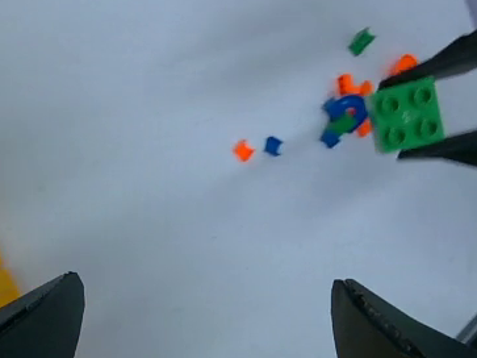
Camera distance of the green brick located at (x=406, y=111)? Roughly is fine.
Maybe 10 inches.
